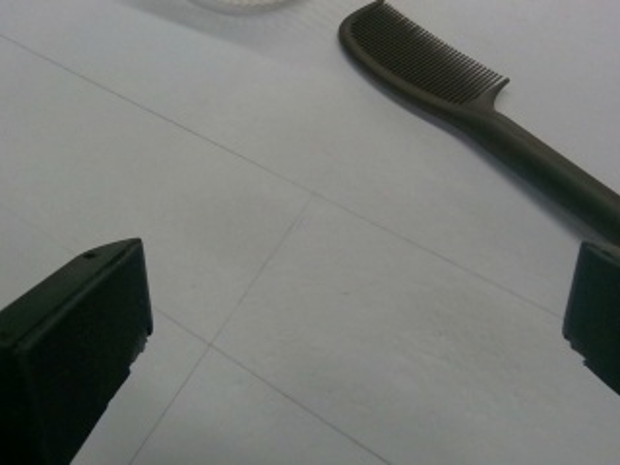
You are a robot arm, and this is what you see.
- Say the depth of the comb at (487, 117).
(A) 220 mm
(B) 460 mm
(C) 105 mm
(D) 964 mm
- (A) 220 mm
- How far off is the spot at (493, 190) from whoever took this picture?
(A) 414 mm
(B) 1513 mm
(C) 217 mm
(D) 791 mm
- (C) 217 mm
- Tell me: the spot at (177, 181) or the spot at (359, 334), which is nearer the camera?
(A) the spot at (177, 181)
(B) the spot at (359, 334)
- (B) the spot at (359, 334)
- camera to the spot at (206, 208) distance pls
(A) 385 mm
(B) 226 mm
- (B) 226 mm
- Tell me the distance from the viewpoint to the spot at (239, 413).
(A) 41 mm
(B) 391 mm
(C) 184 mm
(D) 87 mm
- (C) 184 mm
- Hey, which is nearer the camera, the spot at (171, 281) or the spot at (578, 33)?
(A) the spot at (578, 33)
(B) the spot at (171, 281)
- (B) the spot at (171, 281)
